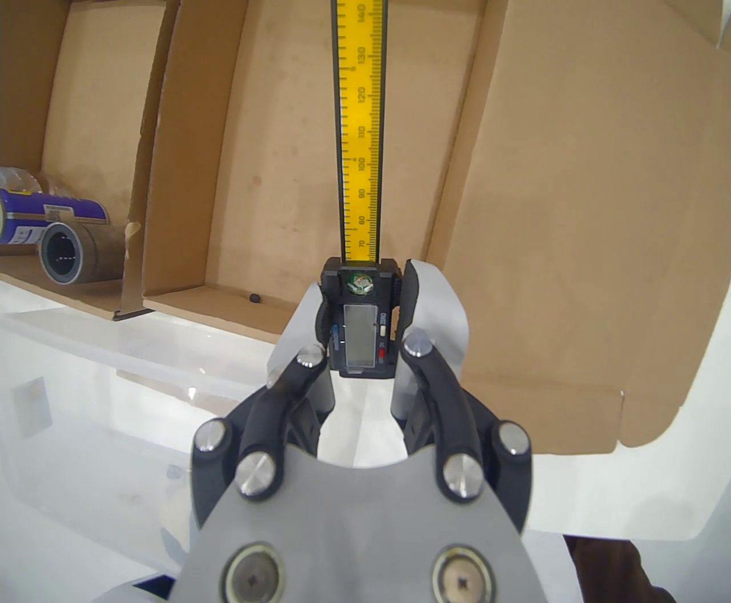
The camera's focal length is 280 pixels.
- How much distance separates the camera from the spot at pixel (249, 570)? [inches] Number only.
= 1.7
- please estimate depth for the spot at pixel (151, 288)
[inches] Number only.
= 8.1
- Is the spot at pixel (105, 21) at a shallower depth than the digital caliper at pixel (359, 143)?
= no
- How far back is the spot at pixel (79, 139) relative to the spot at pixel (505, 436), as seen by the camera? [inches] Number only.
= 7.5
